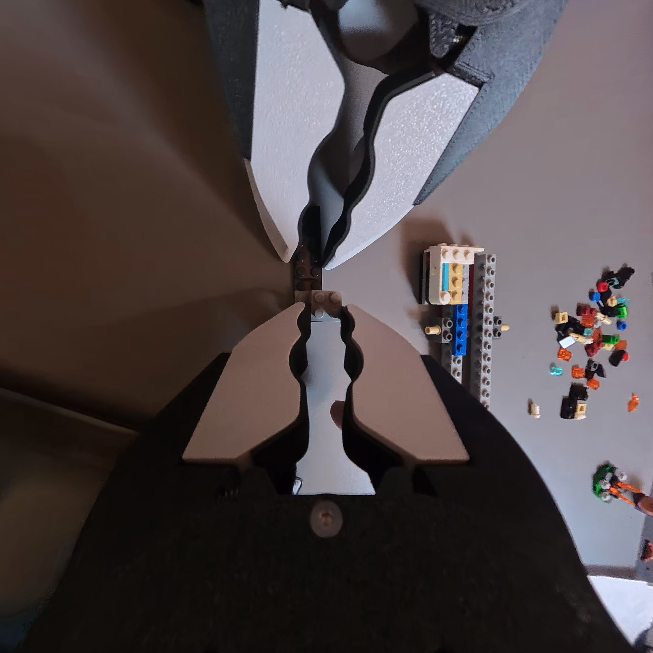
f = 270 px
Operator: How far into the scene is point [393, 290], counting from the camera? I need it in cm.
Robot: About 17.2 cm from the camera.
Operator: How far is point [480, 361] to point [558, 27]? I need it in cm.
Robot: It's about 24.2 cm.
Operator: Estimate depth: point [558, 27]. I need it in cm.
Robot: I'd say 19.3 cm.
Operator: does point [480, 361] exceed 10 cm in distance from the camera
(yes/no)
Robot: Yes.
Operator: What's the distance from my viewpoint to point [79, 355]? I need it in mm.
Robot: Approximately 127 mm.
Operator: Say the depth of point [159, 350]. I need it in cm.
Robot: The camera is 13.7 cm from point [159, 350].
